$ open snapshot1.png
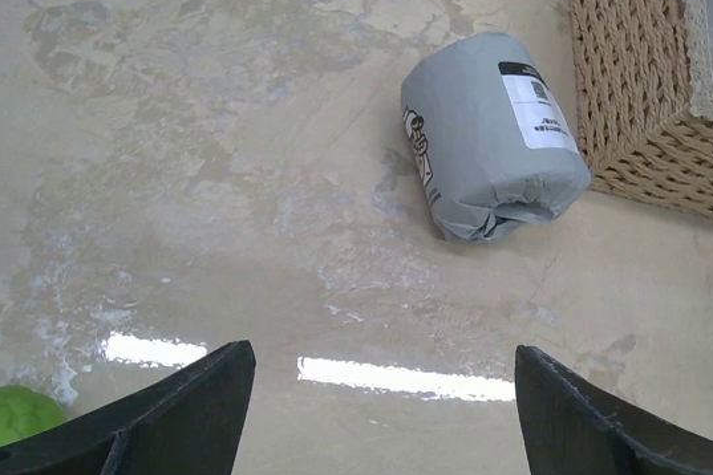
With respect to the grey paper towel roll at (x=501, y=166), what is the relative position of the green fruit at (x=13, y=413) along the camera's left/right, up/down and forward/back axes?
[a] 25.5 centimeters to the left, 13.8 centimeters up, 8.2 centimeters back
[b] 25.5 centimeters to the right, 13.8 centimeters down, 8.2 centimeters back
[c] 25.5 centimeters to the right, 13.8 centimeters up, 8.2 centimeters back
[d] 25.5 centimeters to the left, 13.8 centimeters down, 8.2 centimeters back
[d]
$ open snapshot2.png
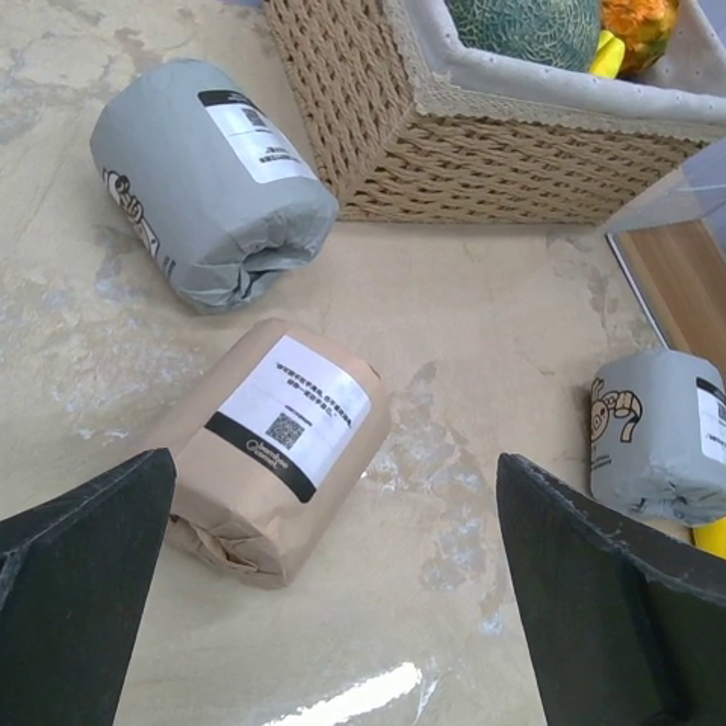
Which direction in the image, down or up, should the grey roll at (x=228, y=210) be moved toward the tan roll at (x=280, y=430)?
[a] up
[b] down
[b]
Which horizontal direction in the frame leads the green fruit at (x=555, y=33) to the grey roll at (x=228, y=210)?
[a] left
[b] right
[a]
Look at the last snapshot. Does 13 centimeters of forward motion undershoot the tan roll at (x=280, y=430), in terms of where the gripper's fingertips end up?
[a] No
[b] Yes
[a]
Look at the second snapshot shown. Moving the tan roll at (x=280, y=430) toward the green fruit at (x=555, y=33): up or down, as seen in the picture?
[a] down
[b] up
[b]
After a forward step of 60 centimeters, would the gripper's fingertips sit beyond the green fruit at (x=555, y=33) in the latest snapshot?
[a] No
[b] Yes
[b]
